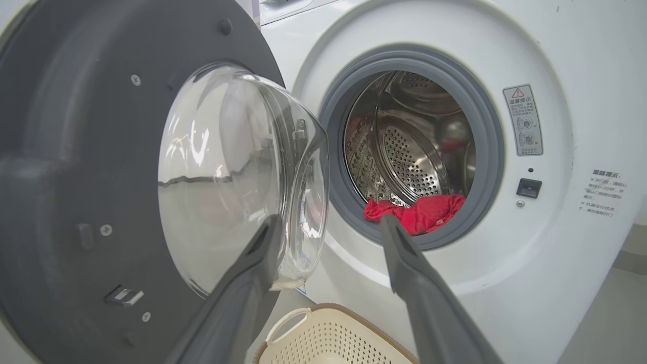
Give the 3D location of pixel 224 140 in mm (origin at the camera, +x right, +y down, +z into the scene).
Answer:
(-94, -59, 239)

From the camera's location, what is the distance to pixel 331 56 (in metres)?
0.421

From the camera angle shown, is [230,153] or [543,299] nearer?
[230,153]

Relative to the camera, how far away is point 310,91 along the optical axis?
1.562ft

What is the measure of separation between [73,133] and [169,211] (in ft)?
0.271

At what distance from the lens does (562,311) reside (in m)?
0.287

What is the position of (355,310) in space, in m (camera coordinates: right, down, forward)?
(0.078, 0.254, 0.575)

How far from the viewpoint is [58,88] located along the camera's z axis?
0.131m

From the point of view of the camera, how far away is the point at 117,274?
16.0cm

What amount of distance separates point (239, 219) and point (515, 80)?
0.335 meters

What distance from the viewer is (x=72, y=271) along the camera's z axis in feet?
0.440

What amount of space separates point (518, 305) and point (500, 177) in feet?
0.571

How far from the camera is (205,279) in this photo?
0.239 m

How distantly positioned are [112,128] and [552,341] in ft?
1.679

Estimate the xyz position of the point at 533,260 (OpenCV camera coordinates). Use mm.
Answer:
(259, 73, 295)

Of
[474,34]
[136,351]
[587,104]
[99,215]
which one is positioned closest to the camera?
[99,215]

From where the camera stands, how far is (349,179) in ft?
1.883

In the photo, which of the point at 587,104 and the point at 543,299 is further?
the point at 543,299

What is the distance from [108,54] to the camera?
0.486ft

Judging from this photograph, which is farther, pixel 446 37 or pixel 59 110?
pixel 446 37

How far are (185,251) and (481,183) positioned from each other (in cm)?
35.1

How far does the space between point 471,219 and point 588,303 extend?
155 millimetres

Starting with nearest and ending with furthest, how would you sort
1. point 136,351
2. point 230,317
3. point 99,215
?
1. point 230,317
2. point 99,215
3. point 136,351
